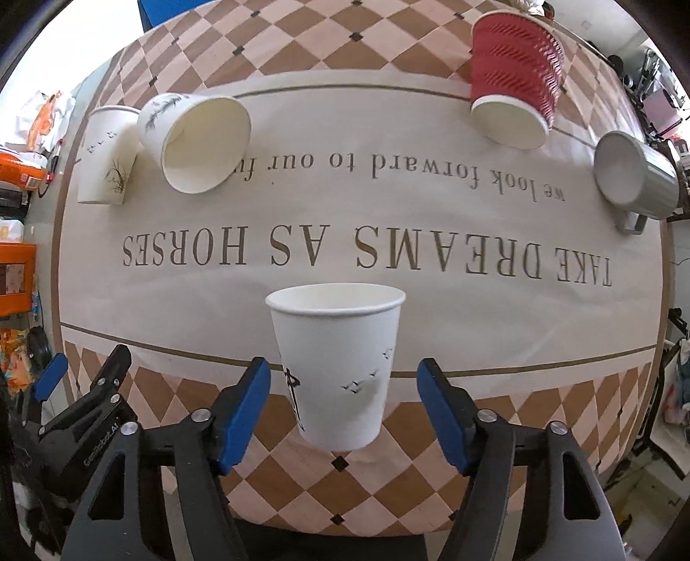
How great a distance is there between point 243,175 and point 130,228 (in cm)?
12.9

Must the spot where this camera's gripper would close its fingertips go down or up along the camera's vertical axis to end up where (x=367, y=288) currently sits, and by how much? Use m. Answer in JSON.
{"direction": "up", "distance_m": 0.040}

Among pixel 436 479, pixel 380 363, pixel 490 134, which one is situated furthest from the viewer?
pixel 436 479

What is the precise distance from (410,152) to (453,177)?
0.037 meters

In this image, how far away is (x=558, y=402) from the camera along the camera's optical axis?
6.88 inches

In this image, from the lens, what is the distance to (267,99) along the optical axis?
0.174 meters

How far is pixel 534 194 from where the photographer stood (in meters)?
0.167

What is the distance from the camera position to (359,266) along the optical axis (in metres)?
0.179

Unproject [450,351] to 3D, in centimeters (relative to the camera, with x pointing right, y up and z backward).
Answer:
(7.8, -4.2, -17.9)

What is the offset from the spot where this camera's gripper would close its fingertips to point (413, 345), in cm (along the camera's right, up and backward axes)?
(4.8, 0.0, -5.1)

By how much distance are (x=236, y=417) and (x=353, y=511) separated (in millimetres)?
210

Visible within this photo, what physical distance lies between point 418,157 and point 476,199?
0.174 ft

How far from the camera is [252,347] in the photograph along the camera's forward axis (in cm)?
18.6

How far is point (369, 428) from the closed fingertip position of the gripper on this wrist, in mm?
42

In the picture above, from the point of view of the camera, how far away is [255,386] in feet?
0.308

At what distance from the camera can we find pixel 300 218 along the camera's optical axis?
0.179 metres

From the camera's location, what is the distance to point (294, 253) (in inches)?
7.11

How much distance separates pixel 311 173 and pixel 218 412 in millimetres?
163

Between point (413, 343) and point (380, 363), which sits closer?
point (380, 363)

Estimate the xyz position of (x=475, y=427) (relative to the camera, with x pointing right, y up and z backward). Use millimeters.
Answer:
(41, -42, -68)

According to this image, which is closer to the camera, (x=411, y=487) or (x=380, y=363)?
(x=380, y=363)

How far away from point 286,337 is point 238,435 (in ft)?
0.180

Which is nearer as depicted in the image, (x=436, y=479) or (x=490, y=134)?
(x=490, y=134)

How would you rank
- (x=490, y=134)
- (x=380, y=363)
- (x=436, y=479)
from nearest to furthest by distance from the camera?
(x=380, y=363) → (x=490, y=134) → (x=436, y=479)

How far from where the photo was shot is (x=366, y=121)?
172 mm

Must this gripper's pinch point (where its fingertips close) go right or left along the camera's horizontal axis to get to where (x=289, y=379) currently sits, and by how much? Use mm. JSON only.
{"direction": "left", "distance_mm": 29}

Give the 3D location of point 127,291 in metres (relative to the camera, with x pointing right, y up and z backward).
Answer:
(-0.205, 0.002, -0.191)
